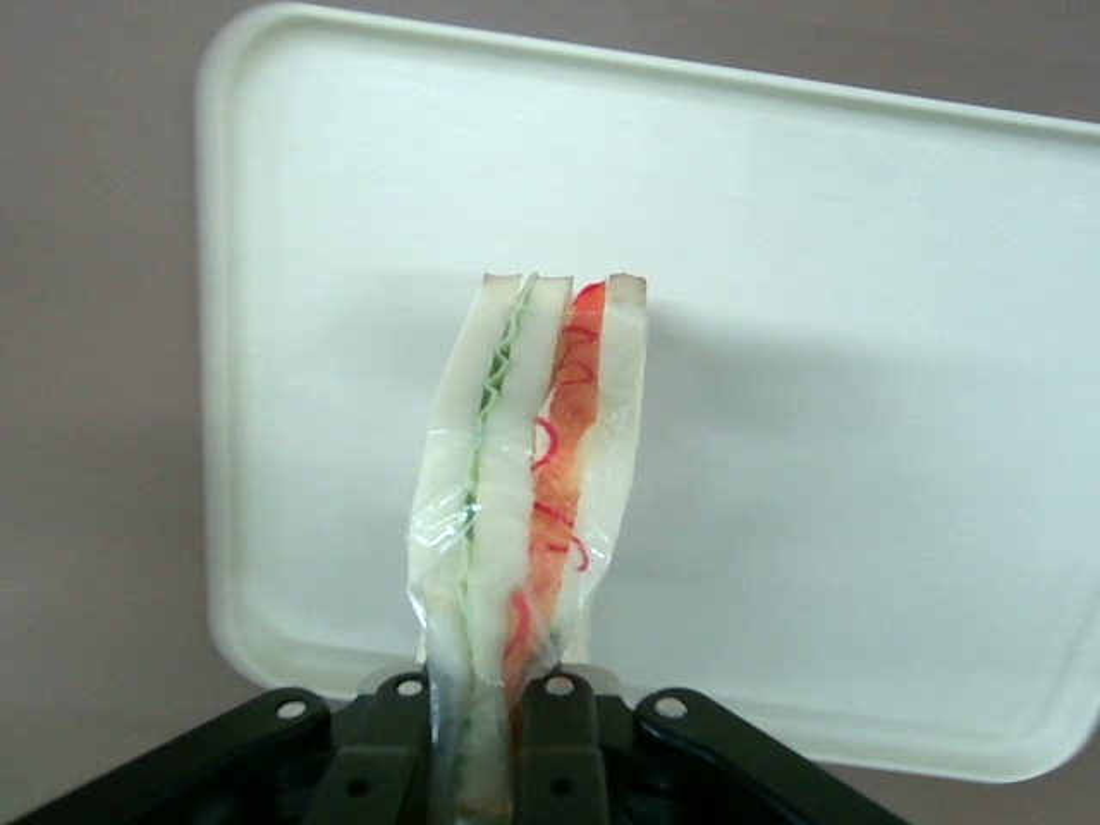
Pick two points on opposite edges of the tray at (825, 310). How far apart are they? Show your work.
Physical size ~ 24.1 cm
Edge pixels: (614, 670), (692, 65)
Apparent size = sqrt((692 - 614)**2 + (670 - 65)**2) = 610 px
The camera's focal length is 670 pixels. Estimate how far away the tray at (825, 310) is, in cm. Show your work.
Distance from the camera = focal length * physical size / apparent size = 670 * 24.1 / 610 = 26.5 cm
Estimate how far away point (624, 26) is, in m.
0.22
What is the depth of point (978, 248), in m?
0.24
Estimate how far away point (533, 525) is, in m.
0.12
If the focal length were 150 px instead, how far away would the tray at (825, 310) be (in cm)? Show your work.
Distance from the camera = focal length * physical size / apparent size = 150 * 24.1 / 610 = 5.9 cm
